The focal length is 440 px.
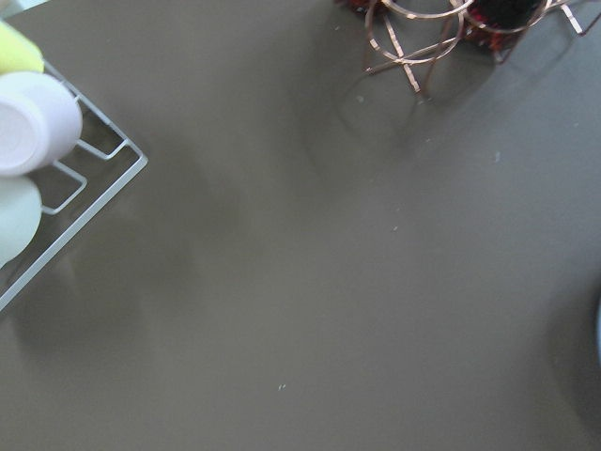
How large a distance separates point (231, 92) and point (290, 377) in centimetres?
29.0

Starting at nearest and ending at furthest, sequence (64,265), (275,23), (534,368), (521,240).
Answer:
(534,368) < (521,240) < (64,265) < (275,23)

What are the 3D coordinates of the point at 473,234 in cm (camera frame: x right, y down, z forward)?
(16.1, 0.6, 40.8)

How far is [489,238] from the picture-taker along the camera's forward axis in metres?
0.406

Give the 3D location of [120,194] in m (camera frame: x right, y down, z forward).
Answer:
(-0.182, -0.033, 0.442)

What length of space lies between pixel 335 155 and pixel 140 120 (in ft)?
0.683

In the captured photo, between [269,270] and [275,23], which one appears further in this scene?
[275,23]

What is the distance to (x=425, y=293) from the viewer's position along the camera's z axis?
1.310ft

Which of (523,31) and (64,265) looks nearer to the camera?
(523,31)

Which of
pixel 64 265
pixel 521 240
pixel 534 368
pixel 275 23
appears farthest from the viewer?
pixel 275 23

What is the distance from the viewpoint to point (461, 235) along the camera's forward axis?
0.409 metres

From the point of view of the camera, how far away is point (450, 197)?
0.418m

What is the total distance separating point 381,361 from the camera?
38.9cm

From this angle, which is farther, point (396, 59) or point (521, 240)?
point (396, 59)

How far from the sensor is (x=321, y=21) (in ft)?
1.539

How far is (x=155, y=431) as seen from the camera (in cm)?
38.8

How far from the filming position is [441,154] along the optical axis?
1.404 ft

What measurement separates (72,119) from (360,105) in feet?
0.863

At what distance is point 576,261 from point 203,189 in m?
0.357

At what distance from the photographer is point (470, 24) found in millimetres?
428

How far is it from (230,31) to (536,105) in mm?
326

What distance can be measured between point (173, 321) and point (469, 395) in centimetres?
27.3

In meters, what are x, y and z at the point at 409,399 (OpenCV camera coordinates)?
(0.095, 0.149, 0.380)
